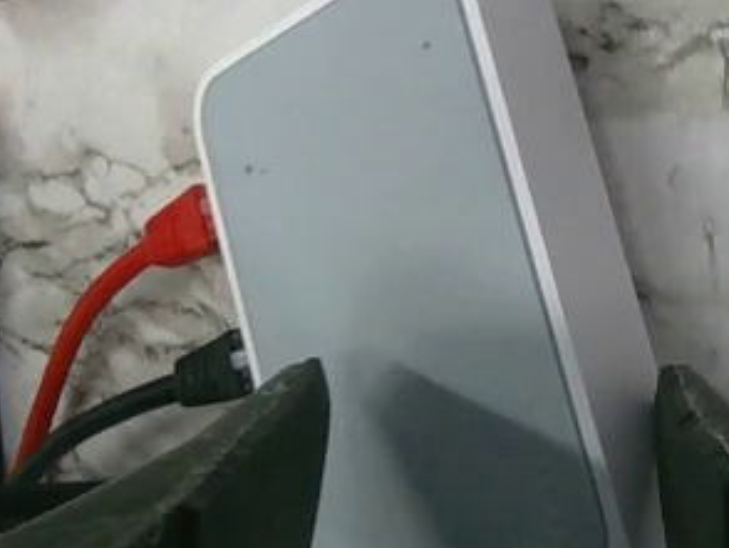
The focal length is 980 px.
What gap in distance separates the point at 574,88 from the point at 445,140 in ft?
0.080

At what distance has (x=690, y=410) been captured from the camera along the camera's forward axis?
117 millimetres

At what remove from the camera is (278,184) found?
17.5 cm

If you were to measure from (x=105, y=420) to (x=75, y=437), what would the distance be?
1.2 centimetres

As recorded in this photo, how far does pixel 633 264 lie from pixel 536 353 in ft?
0.115

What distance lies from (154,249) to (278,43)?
0.062 metres

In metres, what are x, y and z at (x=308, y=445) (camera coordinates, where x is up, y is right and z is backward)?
(-0.024, -0.007, -0.139)

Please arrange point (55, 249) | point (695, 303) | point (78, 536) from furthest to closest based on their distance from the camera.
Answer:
point (55, 249)
point (695, 303)
point (78, 536)

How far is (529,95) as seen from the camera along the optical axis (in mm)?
145

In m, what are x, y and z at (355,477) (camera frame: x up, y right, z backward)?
(-0.035, -0.001, -0.168)

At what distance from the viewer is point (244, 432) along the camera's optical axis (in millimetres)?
118

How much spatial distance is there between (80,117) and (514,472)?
167mm

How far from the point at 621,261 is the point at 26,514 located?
140mm

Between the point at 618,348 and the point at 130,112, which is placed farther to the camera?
the point at 130,112

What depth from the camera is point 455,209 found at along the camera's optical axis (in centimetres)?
14.8

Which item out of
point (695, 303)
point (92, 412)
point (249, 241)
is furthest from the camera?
point (92, 412)

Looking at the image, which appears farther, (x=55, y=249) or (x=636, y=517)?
(x=55, y=249)

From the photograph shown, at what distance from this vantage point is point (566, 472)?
0.137 metres

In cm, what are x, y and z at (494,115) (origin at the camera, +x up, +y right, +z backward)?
(2.3, 1.9, -14.1)

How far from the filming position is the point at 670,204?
158 mm

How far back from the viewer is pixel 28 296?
0.282m

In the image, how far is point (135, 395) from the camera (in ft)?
0.747
